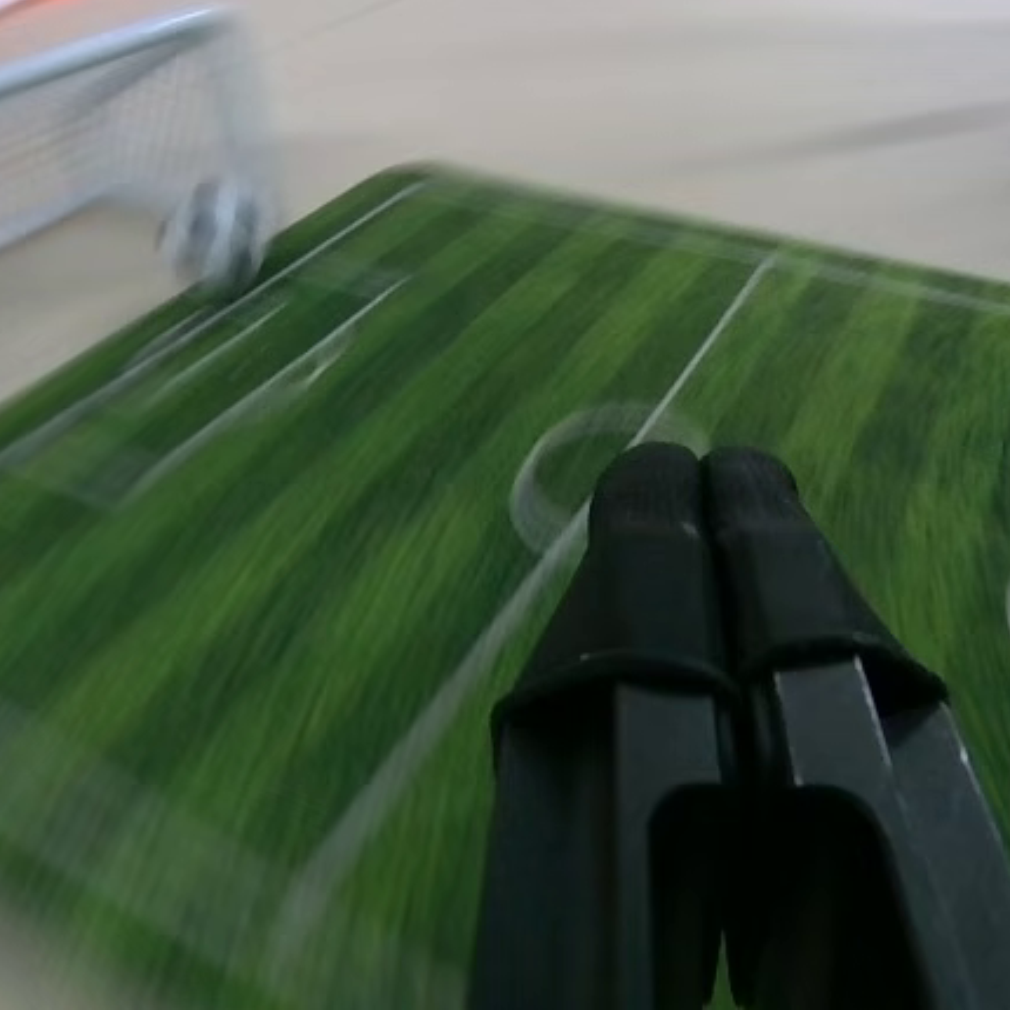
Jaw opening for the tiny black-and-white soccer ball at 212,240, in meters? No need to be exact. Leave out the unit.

0.02

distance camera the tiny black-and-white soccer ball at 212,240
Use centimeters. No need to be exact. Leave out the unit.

21

